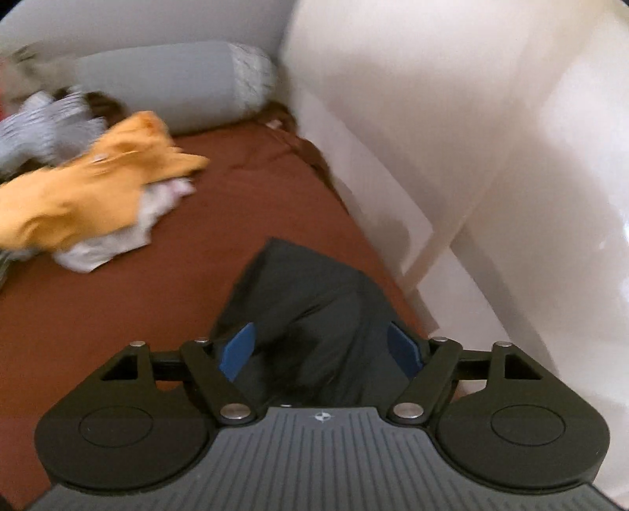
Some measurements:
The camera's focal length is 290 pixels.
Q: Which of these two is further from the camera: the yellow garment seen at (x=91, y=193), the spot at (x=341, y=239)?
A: spot at (x=341, y=239)
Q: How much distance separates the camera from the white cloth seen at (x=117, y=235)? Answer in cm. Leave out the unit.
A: 26.7
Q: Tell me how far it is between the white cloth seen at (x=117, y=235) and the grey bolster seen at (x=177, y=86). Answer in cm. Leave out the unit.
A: 27.2
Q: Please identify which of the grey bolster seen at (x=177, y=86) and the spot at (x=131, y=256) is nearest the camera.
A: spot at (x=131, y=256)
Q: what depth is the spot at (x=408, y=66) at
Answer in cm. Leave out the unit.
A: 29.0
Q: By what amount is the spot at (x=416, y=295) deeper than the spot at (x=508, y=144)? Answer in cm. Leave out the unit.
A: 15.2
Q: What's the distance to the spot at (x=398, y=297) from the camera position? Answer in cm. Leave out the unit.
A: 38.8
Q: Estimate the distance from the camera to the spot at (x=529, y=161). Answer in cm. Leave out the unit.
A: 21.4
